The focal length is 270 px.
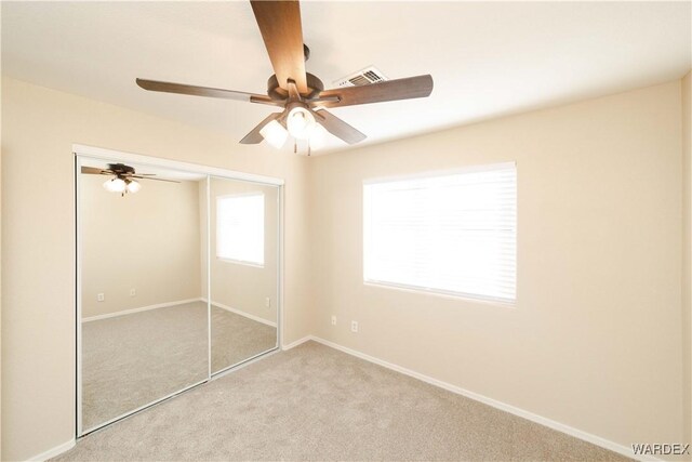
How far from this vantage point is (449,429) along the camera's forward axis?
80.3 inches

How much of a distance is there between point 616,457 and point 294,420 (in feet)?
7.36

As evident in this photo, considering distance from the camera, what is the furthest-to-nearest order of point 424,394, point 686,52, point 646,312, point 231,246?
point 231,246 > point 424,394 > point 646,312 > point 686,52

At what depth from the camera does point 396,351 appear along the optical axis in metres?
2.89

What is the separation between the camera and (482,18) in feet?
3.96

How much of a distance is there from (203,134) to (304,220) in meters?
1.54

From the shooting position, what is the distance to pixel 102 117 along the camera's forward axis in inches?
79.6

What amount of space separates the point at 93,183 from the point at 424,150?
2825 millimetres

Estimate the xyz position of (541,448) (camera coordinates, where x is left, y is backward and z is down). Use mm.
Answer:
(-1348, -1856, 1501)

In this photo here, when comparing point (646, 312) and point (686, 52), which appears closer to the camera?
point (686, 52)

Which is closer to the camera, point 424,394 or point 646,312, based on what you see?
point 646,312

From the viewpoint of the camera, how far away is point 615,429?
185cm

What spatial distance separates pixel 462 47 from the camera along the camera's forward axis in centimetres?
140

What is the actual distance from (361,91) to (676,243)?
2.18 meters

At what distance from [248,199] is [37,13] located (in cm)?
198

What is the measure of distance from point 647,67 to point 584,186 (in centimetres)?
74

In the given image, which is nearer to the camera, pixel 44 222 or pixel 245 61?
pixel 245 61

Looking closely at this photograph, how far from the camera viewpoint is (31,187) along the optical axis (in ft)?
5.76

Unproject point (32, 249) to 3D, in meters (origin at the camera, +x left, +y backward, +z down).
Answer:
(2.04, -1.75, 0.12)

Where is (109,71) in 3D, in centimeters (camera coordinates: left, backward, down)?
(143, -163, -96)

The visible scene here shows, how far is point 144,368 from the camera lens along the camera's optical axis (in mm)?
2457

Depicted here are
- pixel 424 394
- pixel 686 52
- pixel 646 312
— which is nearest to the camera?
pixel 686 52

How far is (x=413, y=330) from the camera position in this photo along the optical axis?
9.10ft
